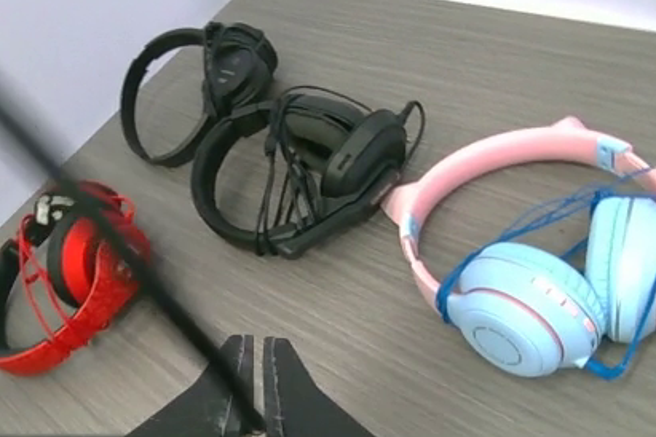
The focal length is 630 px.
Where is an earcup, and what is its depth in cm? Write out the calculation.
Position in the image: (628, 225)
Endpoints: (636, 330), (643, 198)
Size in pixels = sqrt((643 - 636)^2 + (330 - 198)^2) = 132 px
Actual size: about 8.0 cm
Distance from the camera = focal length * actual size / size in pixels = 630 * 8.0 / 132 = 38.2 cm
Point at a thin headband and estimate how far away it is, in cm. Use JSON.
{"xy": [569, 141], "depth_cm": 46.6}
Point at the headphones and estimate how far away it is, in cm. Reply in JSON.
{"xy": [537, 316], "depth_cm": 35.3}
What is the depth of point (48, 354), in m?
0.52
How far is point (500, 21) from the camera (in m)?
0.61
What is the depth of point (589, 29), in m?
0.56
